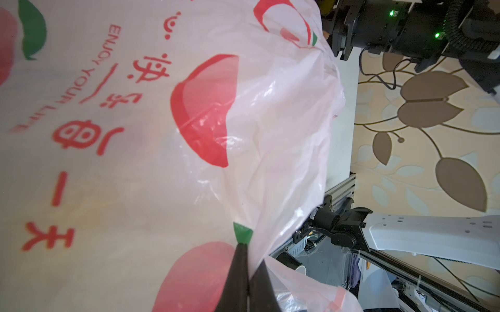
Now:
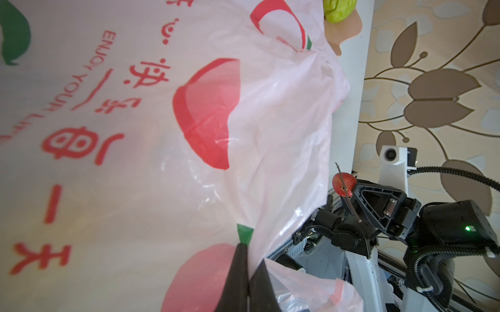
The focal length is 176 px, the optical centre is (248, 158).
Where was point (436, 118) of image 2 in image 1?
[429, 118]
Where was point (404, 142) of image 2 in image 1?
[399, 142]
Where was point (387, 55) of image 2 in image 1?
[379, 60]
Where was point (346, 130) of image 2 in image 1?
[342, 132]
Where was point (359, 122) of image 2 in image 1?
[355, 124]
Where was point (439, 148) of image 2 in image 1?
[433, 147]
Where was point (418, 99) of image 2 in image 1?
[410, 101]
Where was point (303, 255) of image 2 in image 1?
[304, 254]
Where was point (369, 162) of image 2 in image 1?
[367, 163]
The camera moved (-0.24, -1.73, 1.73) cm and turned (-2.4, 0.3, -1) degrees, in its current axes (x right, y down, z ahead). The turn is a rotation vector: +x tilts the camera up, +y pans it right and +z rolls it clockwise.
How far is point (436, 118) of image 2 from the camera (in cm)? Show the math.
Match in image 1: (429, 118)
Lens distortion: small
Without the rotation = (429, 118) rotated by (2.4, -0.3, 1) degrees = (430, 114)
Parallax in x = 430 − 436 = -6 px, too small to triangulate
Depth ≈ 51.1 cm
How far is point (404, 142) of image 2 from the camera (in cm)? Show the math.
Match in image 1: (399, 142)
Lens distortion: small
Without the rotation = (399, 142) rotated by (2.4, -0.3, 1) degrees = (398, 137)
Parallax in x = 398 − 404 = -6 px, too small to triangulate
Depth ≈ 57.5 cm
